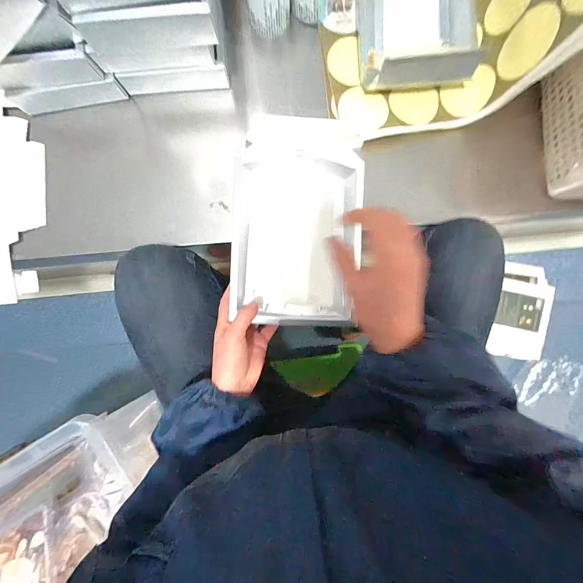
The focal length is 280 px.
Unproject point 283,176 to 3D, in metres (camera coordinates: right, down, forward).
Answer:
(-0.011, -0.154, 0.380)

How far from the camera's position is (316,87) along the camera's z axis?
0.53 m

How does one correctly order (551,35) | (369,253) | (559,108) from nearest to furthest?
(369,253), (551,35), (559,108)

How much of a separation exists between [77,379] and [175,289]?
927 millimetres

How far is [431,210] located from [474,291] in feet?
0.70

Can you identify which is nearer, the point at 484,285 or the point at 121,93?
the point at 484,285

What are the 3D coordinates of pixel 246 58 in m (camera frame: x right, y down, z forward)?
(-0.079, -0.409, 0.499)

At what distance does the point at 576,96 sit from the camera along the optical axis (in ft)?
1.28

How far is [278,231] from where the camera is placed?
400 millimetres

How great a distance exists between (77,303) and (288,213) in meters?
0.91

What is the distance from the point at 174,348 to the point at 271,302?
142 mm

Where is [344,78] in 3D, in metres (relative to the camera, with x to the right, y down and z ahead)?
(0.086, -0.345, 0.463)

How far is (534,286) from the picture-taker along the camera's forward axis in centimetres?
81.7

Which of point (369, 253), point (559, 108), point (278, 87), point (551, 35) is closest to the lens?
point (369, 253)

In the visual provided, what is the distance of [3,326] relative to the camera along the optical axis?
2.822 ft

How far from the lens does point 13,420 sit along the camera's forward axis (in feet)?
3.15

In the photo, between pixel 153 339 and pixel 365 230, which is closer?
pixel 365 230

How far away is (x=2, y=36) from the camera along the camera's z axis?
327mm

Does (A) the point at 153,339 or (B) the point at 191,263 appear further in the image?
(B) the point at 191,263

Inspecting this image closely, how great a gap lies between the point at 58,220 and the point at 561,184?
2.631ft

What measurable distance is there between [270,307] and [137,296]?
0.583 ft

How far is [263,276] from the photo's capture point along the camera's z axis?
1.326ft

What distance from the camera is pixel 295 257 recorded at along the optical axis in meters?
0.40
